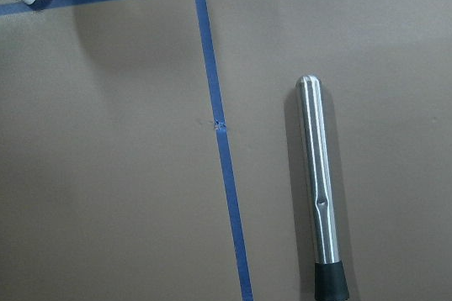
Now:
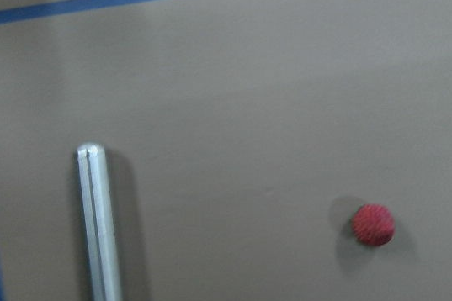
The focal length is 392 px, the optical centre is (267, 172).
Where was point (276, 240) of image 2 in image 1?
[438, 157]
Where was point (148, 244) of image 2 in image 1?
[344, 156]
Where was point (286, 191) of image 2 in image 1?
[447, 119]
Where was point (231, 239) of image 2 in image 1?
[405, 154]
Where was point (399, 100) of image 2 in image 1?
out of view
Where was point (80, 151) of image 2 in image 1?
[302, 80]
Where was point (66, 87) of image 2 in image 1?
[285, 34]
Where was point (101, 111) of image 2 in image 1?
[310, 53]
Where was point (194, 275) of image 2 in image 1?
[378, 181]
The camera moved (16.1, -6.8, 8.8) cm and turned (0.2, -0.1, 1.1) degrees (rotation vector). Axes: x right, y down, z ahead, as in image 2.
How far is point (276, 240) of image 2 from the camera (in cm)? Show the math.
In image 1: (438, 157)
Lens distortion: small
Without the rotation = (438, 157) rotated by (-0.2, 0.1, -1.1) degrees = (438, 155)
Parallax in x = 438 − 276 = 162 px
Pixels from centre = 438 − 267 = 171 px
Depth = (focal length × move right − pixels from centre × move ahead) ÷ parallax = (392 × 16.1 − 171 × 8.8) ÷ 162 = (6311.2 − 1504.8) ÷ 162 = 4806.4 ÷ 162 = 29.7 cm
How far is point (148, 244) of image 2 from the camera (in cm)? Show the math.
In image 1: (344, 156)
Lens distortion: small
Without the rotation = (344, 156) rotated by (-0.2, 0.1, -1.1) degrees = (344, 156)
Parallax in x = 344 − 148 = 196 px
Pixels from centre = 344 − 267 = 77 px
Depth = (focal length × move right − pixels from centre × move ahead) ÷ parallax = (392 × 16.1 − 77 × 8.8) ÷ 196 = (6311.2 − 677.6) ÷ 196 = 5633.6 ÷ 196 = 28.7 cm
